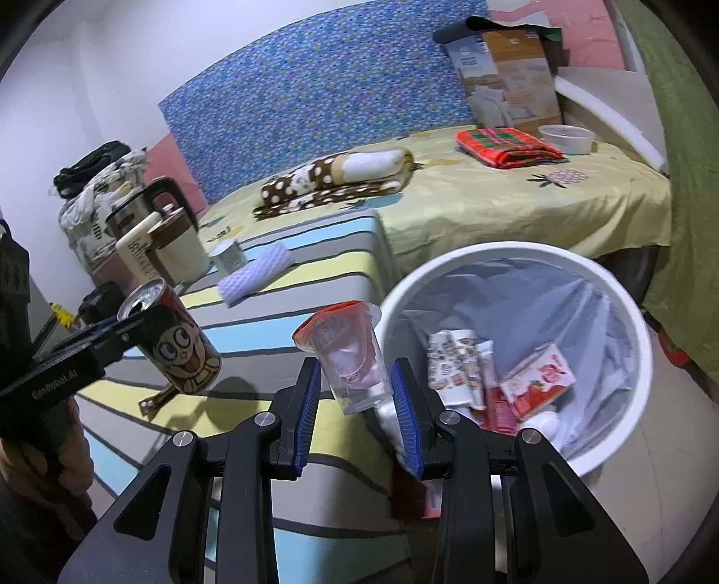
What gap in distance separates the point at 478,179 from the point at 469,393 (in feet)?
1.895

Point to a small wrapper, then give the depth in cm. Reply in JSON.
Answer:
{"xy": [155, 402], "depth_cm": 24.0}

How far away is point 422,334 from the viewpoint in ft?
0.922

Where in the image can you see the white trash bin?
(629, 324)

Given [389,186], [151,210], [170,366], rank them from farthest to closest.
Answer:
[389,186]
[151,210]
[170,366]

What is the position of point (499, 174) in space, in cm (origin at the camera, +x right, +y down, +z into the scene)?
(38.8, -32.4, 60.1)

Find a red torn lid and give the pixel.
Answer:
(330, 311)

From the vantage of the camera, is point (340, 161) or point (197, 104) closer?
point (340, 161)

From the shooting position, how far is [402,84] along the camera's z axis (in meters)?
1.073

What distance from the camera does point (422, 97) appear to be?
1.111 metres

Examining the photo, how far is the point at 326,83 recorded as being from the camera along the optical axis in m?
1.093

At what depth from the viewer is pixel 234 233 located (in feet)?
2.850

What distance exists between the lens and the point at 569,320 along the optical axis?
0.220m

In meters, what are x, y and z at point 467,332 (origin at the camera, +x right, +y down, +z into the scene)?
(0.113, 0.034, 0.250)

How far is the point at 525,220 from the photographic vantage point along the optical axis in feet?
1.561

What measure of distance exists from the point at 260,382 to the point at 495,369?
0.250m

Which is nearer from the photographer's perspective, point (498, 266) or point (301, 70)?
point (498, 266)

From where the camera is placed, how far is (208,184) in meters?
1.460

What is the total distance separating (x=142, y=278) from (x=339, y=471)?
1.846ft

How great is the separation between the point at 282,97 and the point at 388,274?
1321 millimetres
